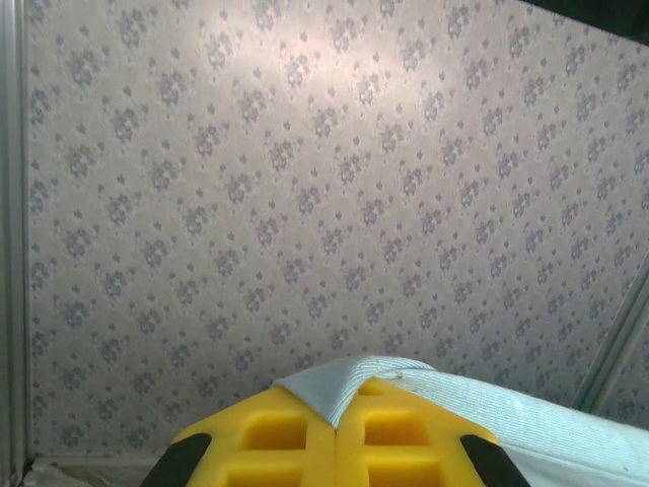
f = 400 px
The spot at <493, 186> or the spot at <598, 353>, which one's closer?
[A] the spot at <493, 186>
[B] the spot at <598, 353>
[A]
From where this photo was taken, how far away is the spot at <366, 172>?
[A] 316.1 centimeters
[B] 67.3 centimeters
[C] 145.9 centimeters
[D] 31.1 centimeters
[B]
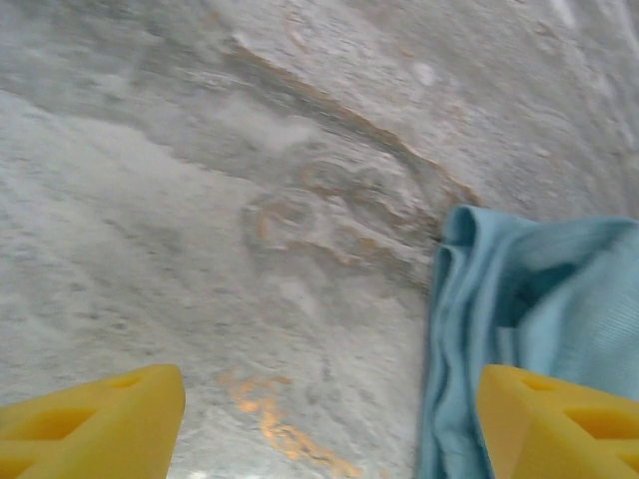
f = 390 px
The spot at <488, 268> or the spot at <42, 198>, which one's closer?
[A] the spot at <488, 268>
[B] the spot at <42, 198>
[B]
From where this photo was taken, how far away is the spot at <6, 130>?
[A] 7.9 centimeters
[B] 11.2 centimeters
[B]
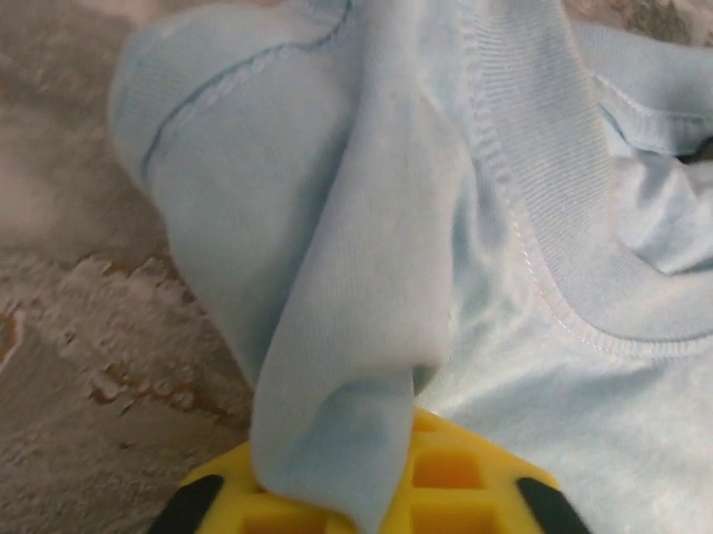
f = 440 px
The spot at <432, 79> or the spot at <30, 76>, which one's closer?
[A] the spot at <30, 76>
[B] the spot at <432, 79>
[A]
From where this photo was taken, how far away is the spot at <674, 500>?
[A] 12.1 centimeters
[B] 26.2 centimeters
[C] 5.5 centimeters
[A]
